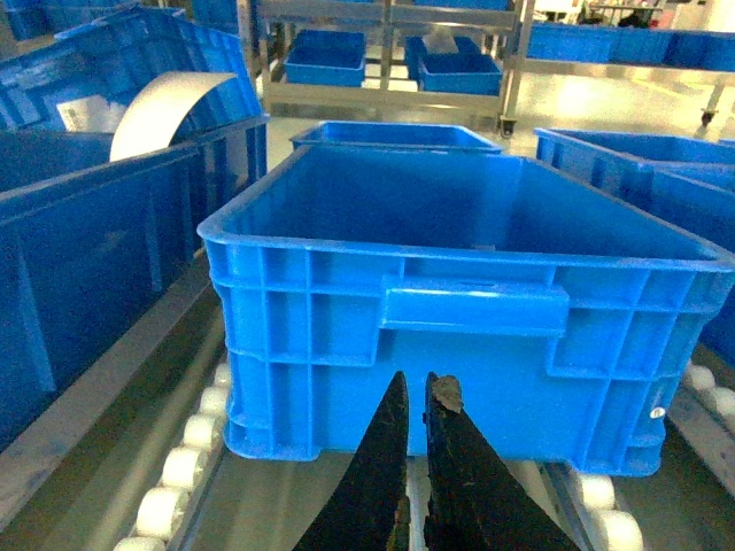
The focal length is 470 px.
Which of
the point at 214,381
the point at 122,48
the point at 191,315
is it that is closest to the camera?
the point at 214,381

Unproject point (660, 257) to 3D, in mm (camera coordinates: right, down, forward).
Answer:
(201, -20, 328)

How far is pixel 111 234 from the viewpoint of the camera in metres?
0.431

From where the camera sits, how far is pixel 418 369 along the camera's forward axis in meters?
0.291

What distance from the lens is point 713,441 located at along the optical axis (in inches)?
13.07

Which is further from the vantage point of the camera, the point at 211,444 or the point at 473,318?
the point at 211,444

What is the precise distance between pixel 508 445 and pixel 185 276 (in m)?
0.420

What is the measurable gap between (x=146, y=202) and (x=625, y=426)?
48.9cm

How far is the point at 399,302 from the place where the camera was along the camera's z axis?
0.823 feet

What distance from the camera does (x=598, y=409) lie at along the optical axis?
0.296 metres

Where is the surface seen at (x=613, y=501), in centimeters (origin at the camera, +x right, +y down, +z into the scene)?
(16.1, 14.8, 31.5)

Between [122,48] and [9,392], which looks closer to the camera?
[9,392]

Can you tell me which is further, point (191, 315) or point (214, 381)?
point (191, 315)

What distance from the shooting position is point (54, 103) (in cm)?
63.3

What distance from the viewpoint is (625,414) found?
0.996 ft

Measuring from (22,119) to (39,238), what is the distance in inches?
17.45

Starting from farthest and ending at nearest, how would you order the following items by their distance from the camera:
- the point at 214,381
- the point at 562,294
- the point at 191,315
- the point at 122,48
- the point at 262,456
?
the point at 122,48, the point at 191,315, the point at 214,381, the point at 262,456, the point at 562,294

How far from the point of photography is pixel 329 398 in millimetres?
303

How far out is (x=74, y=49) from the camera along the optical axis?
0.600 m

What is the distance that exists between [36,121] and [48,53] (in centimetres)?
9.5

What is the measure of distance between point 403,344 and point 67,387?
0.295 metres

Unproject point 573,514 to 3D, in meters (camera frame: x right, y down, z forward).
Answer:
(0.136, 0.161, 0.321)

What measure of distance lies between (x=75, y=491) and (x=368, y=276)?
0.245 m
